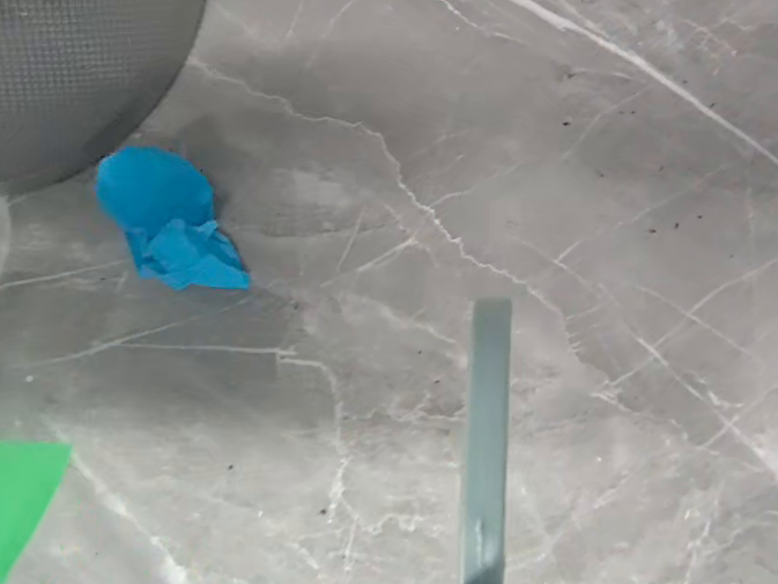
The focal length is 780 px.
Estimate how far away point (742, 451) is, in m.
0.312
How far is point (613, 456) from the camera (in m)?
0.319
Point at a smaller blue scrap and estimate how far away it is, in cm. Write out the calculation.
Pixel: (152, 189)
Endpoints: (131, 148), (205, 286)
Apparent span = sqrt((205 - 131)^2 + (286 - 148)^2) = 157 px
True span ≈ 6.6 cm
Distance from the camera = focal length * true span / apparent span = 780 * 6.6 / 157 = 32.8 cm
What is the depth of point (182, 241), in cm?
33.3
